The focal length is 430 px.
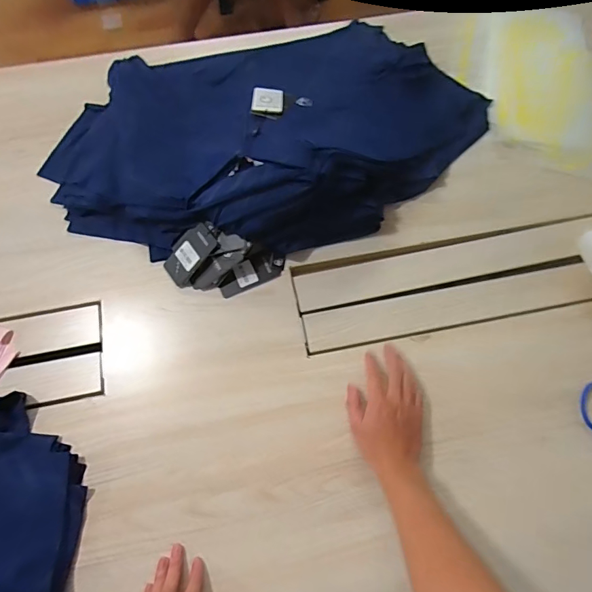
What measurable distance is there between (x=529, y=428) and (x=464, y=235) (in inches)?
11.94

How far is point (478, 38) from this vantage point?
83.3cm

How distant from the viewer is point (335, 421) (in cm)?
59.6

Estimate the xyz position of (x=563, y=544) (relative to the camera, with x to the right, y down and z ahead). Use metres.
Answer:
(0.350, 0.325, 0.556)

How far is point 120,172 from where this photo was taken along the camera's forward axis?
2.262ft

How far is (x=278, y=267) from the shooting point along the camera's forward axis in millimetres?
680

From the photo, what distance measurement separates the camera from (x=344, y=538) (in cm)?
55.1

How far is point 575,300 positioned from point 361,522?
0.460 metres

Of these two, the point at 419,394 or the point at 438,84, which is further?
the point at 438,84

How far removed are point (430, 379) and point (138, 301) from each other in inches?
18.03

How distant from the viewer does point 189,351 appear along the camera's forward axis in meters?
0.639

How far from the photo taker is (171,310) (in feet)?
2.151

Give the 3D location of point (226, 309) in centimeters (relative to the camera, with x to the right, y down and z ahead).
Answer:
(-10.7, 2.1, 65.6)

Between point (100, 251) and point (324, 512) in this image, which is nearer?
point (324, 512)

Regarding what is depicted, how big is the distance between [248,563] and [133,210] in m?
0.533

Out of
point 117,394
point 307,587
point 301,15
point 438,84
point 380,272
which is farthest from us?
point 301,15

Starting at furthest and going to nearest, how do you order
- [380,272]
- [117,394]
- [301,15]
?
[301,15] > [380,272] > [117,394]

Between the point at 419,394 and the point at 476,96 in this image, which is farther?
the point at 476,96

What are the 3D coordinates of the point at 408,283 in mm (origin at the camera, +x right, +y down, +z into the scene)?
(176, -20, 666)

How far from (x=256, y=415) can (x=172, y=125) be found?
19.13 inches

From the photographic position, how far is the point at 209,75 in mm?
753

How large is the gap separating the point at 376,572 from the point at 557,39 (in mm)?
977

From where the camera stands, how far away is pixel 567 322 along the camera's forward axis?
2.125 ft
